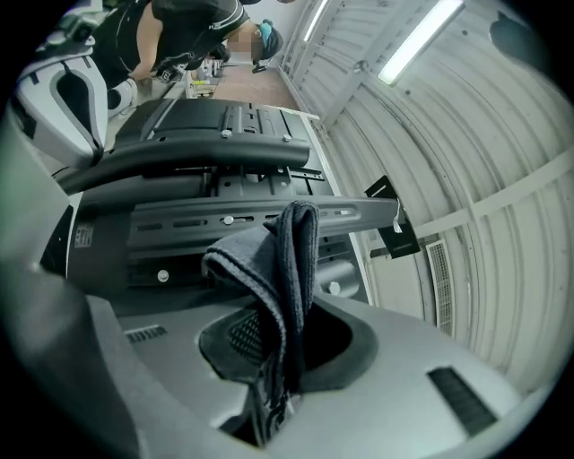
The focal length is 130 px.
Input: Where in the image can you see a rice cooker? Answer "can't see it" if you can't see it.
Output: can't see it
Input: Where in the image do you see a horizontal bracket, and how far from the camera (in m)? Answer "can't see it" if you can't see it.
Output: x=223, y=214, 0.171 meters
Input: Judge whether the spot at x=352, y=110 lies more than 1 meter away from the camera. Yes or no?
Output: yes
